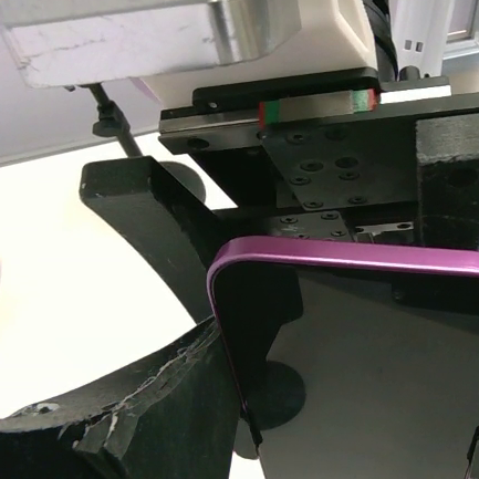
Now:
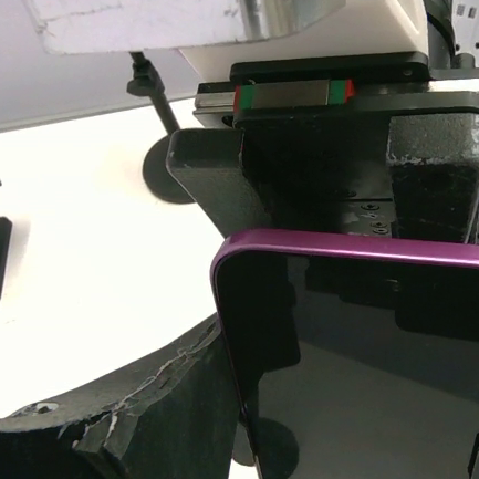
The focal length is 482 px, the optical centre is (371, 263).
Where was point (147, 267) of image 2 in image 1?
[121, 301]
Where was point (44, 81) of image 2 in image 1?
[9, 121]
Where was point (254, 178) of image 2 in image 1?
moved
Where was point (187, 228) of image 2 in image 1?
hidden
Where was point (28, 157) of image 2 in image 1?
out of view
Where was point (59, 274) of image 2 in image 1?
[32, 314]
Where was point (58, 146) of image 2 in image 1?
[26, 185]
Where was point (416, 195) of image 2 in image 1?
moved
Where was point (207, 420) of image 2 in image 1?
on the gripper
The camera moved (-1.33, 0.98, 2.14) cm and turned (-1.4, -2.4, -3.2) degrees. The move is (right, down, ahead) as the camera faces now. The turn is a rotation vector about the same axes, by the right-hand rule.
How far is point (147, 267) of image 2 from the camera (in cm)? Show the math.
Match in image 1: (121, 301)
Lens distortion: small
Corrected for the turn = (121, 301) rotated by (1.4, 2.4, 3.2) degrees = (145, 275)
Parallax in y = 275 − 267 = 8 px, too small to triangulate
Depth by eye ≈ 52.0 cm
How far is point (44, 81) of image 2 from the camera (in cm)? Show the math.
Match in image 1: (9, 121)
Lens distortion: too large to triangulate
Depth by eye ≈ 63.9 cm
